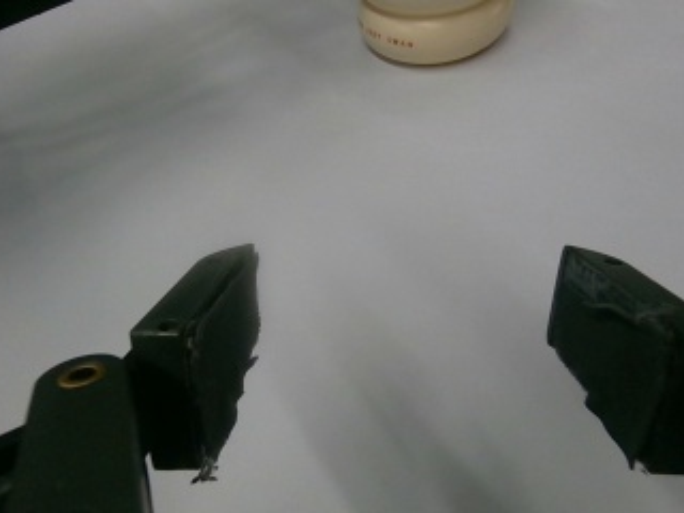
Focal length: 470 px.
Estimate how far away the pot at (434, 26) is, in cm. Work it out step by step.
Real size ≈ 8.8 cm
Edge pixels: (362, 33), (501, 33)
Size in the image = 501 − 362 = 139 px
Depth = focal length × real size ÷ size in the image = 470 × 8.8 ÷ 139 = 29.8 cm
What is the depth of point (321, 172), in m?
0.259
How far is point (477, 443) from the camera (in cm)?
16.3
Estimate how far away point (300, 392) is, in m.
0.185
